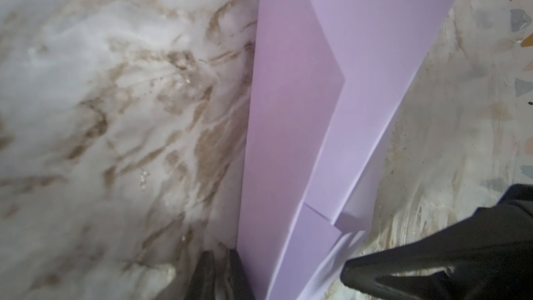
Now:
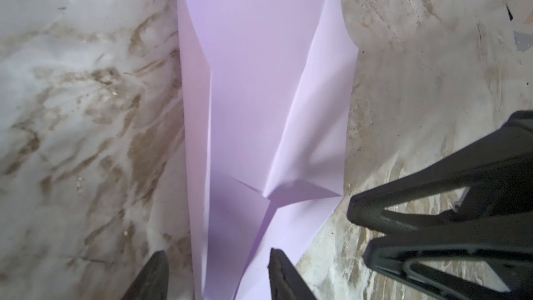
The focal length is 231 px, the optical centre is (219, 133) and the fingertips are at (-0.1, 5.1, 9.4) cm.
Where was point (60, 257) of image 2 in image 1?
[116, 260]
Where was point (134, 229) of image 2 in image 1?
[191, 235]
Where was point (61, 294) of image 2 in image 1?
out of view
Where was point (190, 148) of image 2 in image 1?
[258, 155]
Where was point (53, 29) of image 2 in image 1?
out of view
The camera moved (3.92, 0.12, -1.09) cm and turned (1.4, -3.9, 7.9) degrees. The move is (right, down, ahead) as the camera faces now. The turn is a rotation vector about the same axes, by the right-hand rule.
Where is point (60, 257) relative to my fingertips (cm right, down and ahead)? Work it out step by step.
In image 1: (116, 260)
Lens distortion: small
Without the rotation = (116, 260) rotated by (-1.4, 3.9, -7.9) degrees = (151, 276)
Shift in x = 151 - 60 = 91 px
Pixels from centre = 151 - 219 = -68 px
Depth = (focal length · move right - pixels from centre · move ahead) / shift = (231 · 3.92 - (-68) · (-1.09)) / 91 = (905.52 - 74.12) / 91 = 831.4 / 91 = 9.1 cm
Right of the camera ≈ -6.3 cm
Down from the camera ≈ 4.5 cm
From the fingertips = (right, down, depth) - fingertips = (-6.3, 4.5, 9.1) - (-0.1, 5.1, 9.4) = (-6.2, -0.6, -0.3) cm
Between the fingers? no
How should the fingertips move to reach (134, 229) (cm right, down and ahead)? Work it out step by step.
In image 1: (191, 235)
Lens distortion: small
Without the rotation = (191, 235) rotated by (-1.4, 3.9, -7.9) degrees = (221, 243)
Shift in x = 221 - 134 = 87 px
Pixels from centre = 221 - 219 = 2 px
Depth = (focal length · move right - pixels from centre · move ahead) / shift = (231 · 3.92 - 2 · (-1.09)) / 87 = (905.52 - (-2.18)) / 87 = 907.7 / 87 = 10.4 cm
Right of the camera ≈ -3.8 cm
Down from the camera ≈ 4.0 cm
From the fingertips = (right, down, depth) - fingertips = (-3.8, 4.0, 10.4) - (-0.1, 5.1, 9.4) = (-3.7, -1.1, 1.0) cm
Between the fingers? maybe
